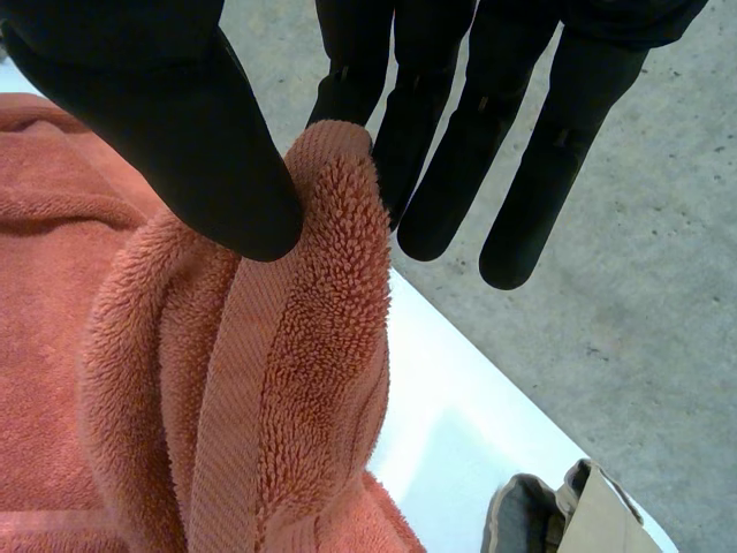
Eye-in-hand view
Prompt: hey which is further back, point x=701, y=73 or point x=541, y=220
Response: point x=701, y=73

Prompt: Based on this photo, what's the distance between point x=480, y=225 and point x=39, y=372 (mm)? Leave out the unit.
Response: 525

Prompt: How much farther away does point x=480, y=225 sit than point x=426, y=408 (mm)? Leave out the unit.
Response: 182

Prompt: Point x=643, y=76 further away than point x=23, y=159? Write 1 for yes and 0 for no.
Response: 1

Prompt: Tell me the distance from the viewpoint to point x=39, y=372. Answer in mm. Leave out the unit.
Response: 233

